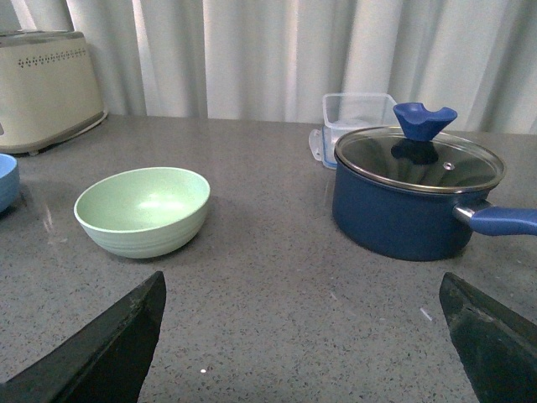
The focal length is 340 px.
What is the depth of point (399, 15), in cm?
62.6
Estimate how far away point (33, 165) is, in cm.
55.3
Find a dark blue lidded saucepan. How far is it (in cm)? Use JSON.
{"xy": [414, 191], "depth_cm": 30.2}
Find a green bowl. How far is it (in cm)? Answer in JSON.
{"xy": [142, 211], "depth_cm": 40.4}
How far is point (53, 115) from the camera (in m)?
0.620
